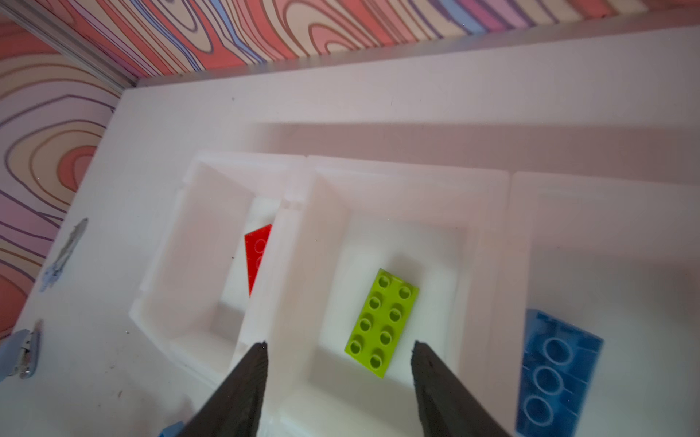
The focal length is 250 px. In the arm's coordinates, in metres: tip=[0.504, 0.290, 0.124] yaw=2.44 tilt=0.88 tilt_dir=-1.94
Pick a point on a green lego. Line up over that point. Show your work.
Green lego: pixel (385, 313)
Going straight down, the gripper lands at: (381, 336)
Offset right in the image ≈ 0.003 m
Offset up in the image ≈ 0.015 m
Image right, in the arm's axes = (cos(yaw), sin(yaw)) = (cos(2.44), sin(2.44)) = (-0.764, 0.645)
Image up, in the arm's axes = (-sin(yaw), cos(yaw)) = (-0.645, -0.764)
Move = offset right × image right + offset up × image up = 0.003 × (-0.764, 0.645) + 0.015 × (-0.645, -0.764) = (-0.012, -0.010) m
Target = tip + move = (0.504, 0.290) + (-0.012, -0.010) = (0.492, 0.280) m
Length of the move = √((-0.012)² + (-0.010)²) = 0.016 m
Lined up to begin with (within 0.02 m)? 0.016 < 0.02, so yes
